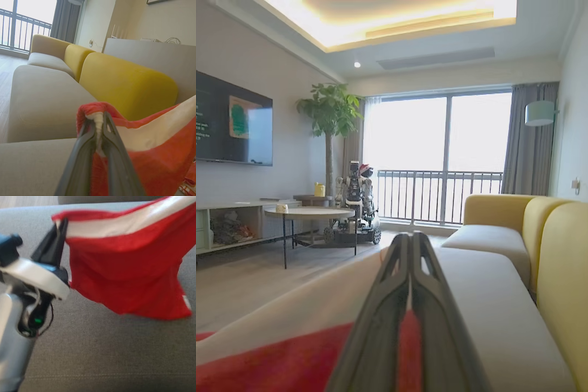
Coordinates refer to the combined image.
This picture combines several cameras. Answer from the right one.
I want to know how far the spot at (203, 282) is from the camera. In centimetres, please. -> 199.3 centimetres, roughly.
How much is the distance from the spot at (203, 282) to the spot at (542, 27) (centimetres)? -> About 382.4 centimetres.
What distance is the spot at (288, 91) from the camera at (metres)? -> Estimated at 3.211 metres.
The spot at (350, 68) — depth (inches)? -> It's 148.1 inches away.
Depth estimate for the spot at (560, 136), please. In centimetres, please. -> It's roughly 281.2 centimetres from the lens.
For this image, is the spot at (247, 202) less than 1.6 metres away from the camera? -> no
